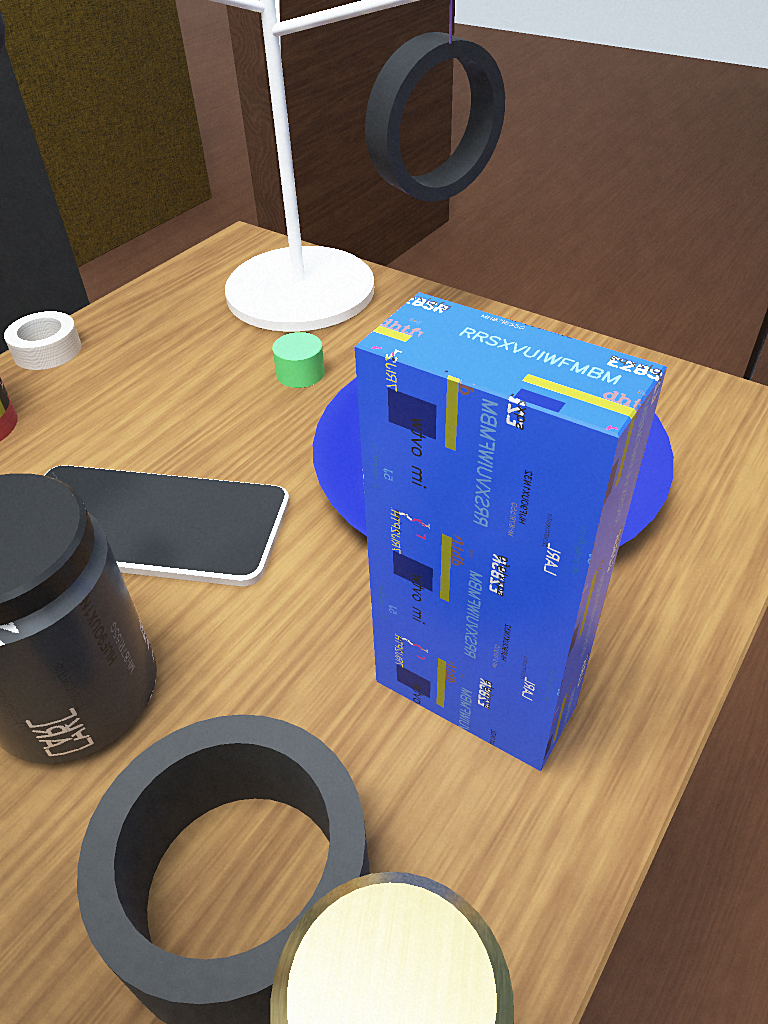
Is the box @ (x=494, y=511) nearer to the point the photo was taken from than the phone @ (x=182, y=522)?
yes
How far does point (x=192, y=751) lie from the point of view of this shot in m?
0.304
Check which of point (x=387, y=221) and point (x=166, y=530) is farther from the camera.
point (x=387, y=221)
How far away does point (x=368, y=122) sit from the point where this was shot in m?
0.487
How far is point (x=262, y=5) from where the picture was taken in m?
0.496
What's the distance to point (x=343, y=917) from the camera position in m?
0.180
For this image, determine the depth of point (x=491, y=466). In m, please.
0.245
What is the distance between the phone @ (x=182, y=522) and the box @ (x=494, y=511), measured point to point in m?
0.245
